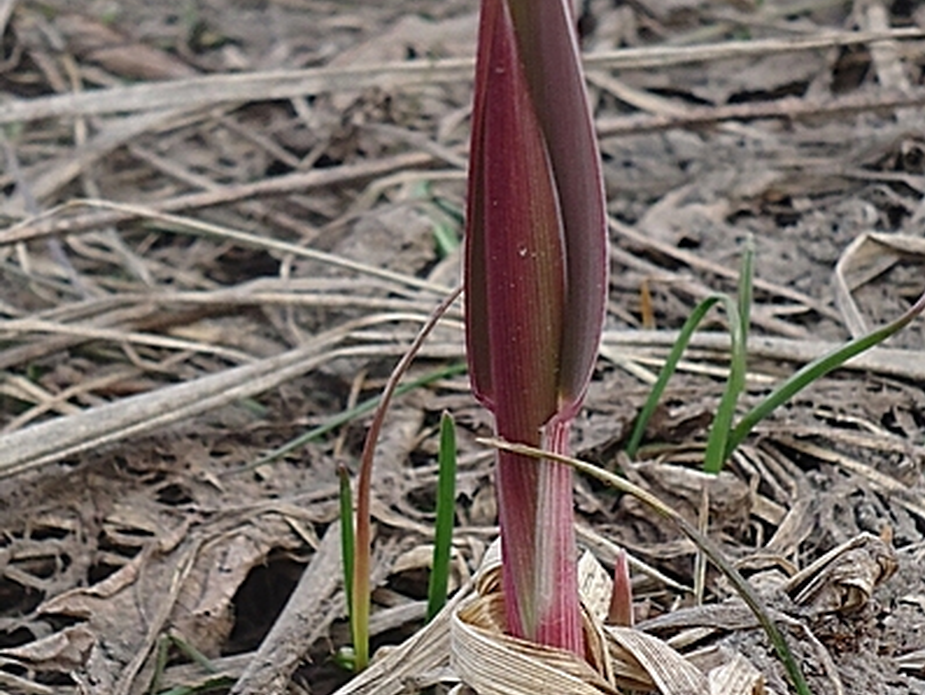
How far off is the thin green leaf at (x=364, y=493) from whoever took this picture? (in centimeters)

26.8 centimetres

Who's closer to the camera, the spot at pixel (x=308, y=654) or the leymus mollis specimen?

the leymus mollis specimen

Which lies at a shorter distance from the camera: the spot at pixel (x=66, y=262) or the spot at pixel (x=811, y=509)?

the spot at pixel (x=811, y=509)

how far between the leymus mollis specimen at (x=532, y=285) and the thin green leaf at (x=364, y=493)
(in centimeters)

5.4 centimetres

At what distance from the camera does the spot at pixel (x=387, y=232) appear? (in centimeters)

37.6 centimetres

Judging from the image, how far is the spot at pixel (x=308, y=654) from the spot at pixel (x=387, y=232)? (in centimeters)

10.3 centimetres

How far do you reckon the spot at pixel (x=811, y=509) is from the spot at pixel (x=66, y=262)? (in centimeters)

14.1 centimetres

